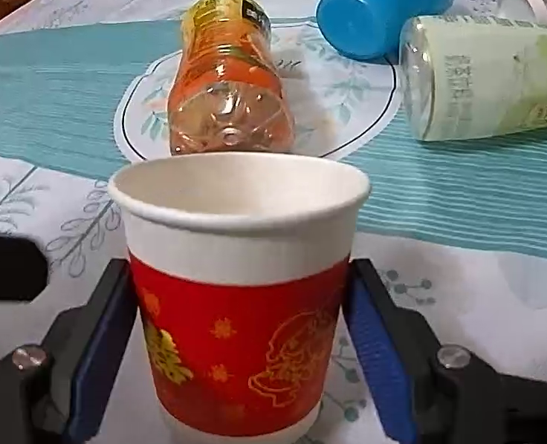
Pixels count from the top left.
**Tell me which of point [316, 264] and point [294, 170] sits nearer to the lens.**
Point [316, 264].

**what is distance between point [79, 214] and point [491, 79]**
22.5 cm.

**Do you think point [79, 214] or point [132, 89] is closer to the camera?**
Point [79, 214].

